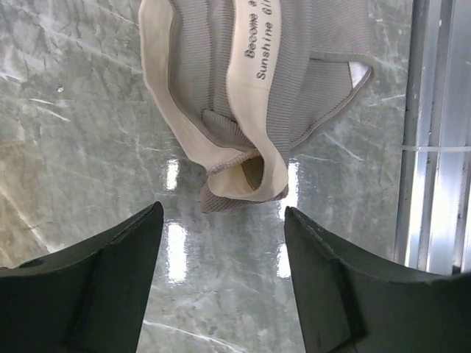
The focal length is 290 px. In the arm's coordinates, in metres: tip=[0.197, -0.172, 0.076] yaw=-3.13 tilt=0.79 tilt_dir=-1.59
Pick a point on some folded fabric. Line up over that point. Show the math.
Folded fabric: at (257, 95)
Spot straight below the gripper: (225, 193)
Gap right in the picture ≈ 0.019 m
Gap up in the picture ≈ 0.065 m
Picture right, in the arm's axes = (cos(yaw), sin(yaw)) = (cos(-3.13), sin(-3.13)) = (-1.000, -0.012)
Picture up, in the arm's axes = (-sin(yaw), cos(yaw)) = (0.012, -1.000)
Move = gap right × picture right + gap up × picture up = 0.019 × (-1.000, -0.012) + 0.065 × (0.012, -1.000) = (-0.018, -0.065) m
New position = tip + move = (0.197, -0.172) + (-0.018, -0.065) = (0.179, -0.237) m
Distance to move = √((-0.018)² + (-0.065)²) = 0.067 m
Lined up before moving (within 0.02 m)? 0.067 ≥ 0.02, so no
